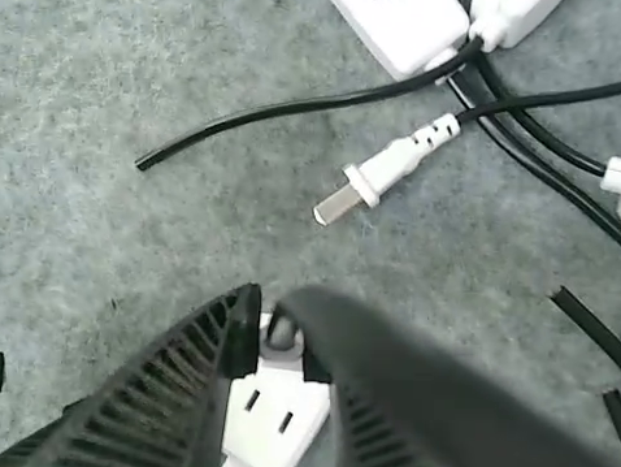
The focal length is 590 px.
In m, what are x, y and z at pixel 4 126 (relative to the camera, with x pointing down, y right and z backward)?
(-0.049, -0.139, -0.266)

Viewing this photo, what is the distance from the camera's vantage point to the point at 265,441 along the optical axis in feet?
0.65

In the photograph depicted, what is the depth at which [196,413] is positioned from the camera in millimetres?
94

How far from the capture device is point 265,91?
0.23 meters

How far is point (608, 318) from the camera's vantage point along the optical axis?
0.19 m

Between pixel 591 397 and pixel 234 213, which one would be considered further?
pixel 234 213

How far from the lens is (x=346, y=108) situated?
0.733 ft

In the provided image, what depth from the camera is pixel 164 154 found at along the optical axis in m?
0.24

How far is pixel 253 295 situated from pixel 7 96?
20.0 centimetres

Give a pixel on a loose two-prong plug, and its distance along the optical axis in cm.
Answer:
(381, 172), 19.4 cm

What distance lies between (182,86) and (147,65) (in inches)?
0.82

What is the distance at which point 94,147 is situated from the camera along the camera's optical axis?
25.4cm

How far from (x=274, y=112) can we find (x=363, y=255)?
0.213 feet

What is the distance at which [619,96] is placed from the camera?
0.20 meters

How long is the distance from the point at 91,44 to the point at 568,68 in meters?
0.20

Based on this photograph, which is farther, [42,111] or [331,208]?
[42,111]

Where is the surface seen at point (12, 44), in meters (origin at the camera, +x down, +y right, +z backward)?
(-0.086, -0.136, -0.266)

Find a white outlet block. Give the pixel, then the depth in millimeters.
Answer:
(270,414), 199 millimeters

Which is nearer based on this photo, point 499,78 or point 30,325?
point 499,78
